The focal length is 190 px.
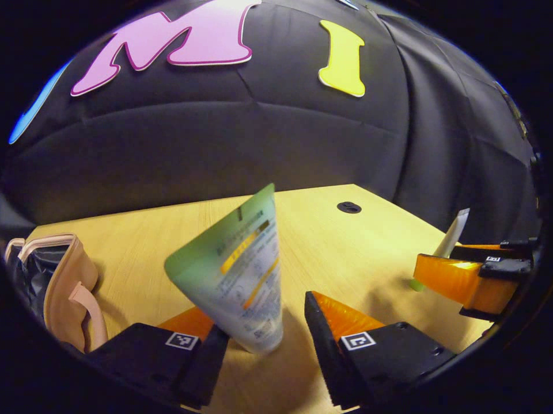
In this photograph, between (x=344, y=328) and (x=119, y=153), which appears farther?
(x=119, y=153)

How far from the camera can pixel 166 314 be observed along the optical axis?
0.142 meters

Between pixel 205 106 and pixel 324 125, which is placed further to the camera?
pixel 324 125

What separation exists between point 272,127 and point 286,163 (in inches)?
3.71

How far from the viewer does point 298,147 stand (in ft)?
1.226

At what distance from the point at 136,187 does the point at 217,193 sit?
178 mm

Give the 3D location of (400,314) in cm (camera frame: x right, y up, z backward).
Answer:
(15.1, -14.5, -14.8)

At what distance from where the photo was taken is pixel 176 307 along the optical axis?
15.4cm

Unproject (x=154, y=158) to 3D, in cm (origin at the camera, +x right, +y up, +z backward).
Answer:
(-22.4, 10.3, -27.7)

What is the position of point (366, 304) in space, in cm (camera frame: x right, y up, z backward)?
(10.7, -12.9, -17.0)

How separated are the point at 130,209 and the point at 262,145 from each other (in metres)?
0.322

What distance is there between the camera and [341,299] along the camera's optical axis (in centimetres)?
18.1

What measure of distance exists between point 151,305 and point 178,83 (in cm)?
37.3

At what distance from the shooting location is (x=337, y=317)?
8.7 cm

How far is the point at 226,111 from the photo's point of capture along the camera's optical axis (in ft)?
0.910

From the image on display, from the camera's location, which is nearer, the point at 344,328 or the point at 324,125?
the point at 344,328

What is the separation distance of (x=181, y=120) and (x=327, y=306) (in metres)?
0.352

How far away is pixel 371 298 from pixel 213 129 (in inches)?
15.00

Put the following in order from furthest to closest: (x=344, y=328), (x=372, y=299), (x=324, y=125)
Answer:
(x=324, y=125), (x=372, y=299), (x=344, y=328)

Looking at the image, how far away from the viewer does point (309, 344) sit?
126 millimetres

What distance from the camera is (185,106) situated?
24.2 centimetres

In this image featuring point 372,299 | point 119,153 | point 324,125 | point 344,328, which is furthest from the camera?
point 324,125

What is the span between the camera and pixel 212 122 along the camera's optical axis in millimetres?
280
